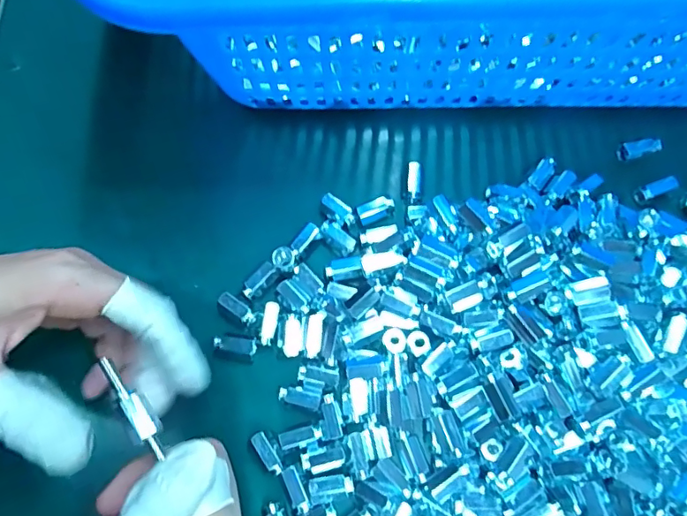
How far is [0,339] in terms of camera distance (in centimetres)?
19.9

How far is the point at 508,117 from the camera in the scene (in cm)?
31.5

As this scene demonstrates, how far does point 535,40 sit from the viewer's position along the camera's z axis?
0.23 meters

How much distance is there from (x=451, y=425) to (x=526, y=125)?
0.18 metres

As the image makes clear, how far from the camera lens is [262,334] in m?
0.27

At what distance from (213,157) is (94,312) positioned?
0.12m

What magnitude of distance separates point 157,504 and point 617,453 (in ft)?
0.65

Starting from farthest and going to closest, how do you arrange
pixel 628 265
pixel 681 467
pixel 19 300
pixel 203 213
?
pixel 203 213, pixel 628 265, pixel 681 467, pixel 19 300

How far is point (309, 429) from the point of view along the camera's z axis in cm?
25.4

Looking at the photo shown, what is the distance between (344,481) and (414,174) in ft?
0.55

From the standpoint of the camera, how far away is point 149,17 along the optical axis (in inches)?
7.17

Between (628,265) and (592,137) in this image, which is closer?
(628,265)

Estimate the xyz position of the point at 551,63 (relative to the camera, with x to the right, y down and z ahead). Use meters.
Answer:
(0.103, -0.096, 0.255)

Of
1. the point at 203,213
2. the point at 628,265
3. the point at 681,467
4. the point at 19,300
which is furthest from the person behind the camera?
the point at 203,213

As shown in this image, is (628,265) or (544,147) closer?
(628,265)

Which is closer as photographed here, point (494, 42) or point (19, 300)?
point (19, 300)

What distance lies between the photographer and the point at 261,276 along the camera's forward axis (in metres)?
0.28

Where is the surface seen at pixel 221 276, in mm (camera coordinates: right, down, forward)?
(-68, 10, 289)

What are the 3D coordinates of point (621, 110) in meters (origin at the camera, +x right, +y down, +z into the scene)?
(0.166, -0.088, 0.308)

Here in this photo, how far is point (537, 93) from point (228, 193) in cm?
18.4

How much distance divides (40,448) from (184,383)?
2.66 inches

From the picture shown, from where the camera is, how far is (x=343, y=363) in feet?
0.88

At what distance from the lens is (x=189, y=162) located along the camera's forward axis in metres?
0.31
